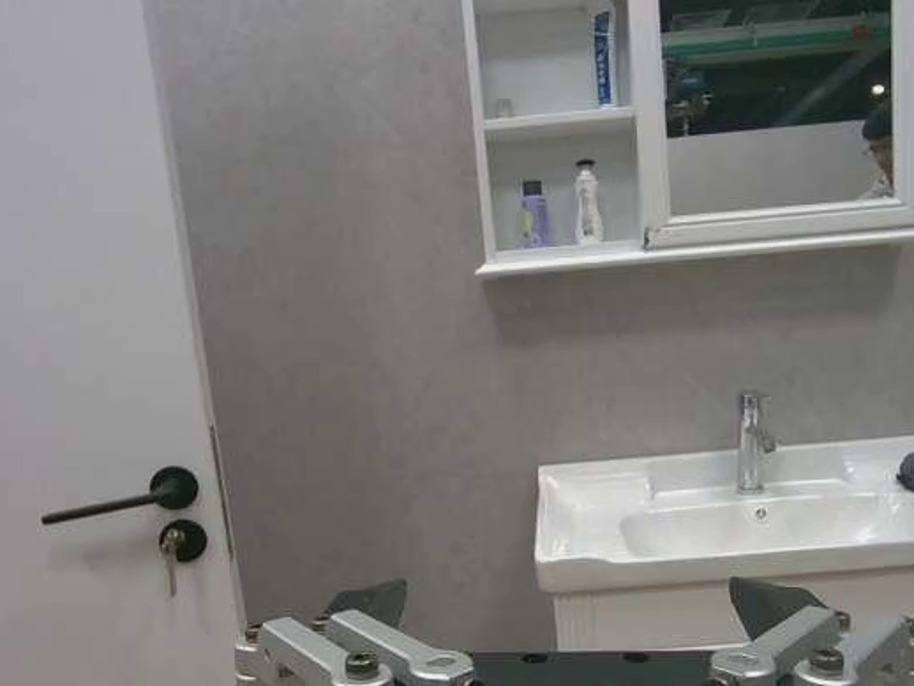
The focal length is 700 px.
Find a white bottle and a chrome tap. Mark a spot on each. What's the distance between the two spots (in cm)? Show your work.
White bottle: pixel (588, 221), depth ≈ 122.1 cm
Chrome tap: pixel (756, 441), depth ≈ 126.9 cm
Gap across the image ≈ 49.8 cm
Depth gap = 126.9 − 122.1 = 4.8 cm
Total distance = √(gap across the image² + depth gap²) = √(49.8² + 4.8²) = 50.0 cm
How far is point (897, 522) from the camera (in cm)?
115.0
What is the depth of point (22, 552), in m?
0.81
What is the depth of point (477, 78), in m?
1.16
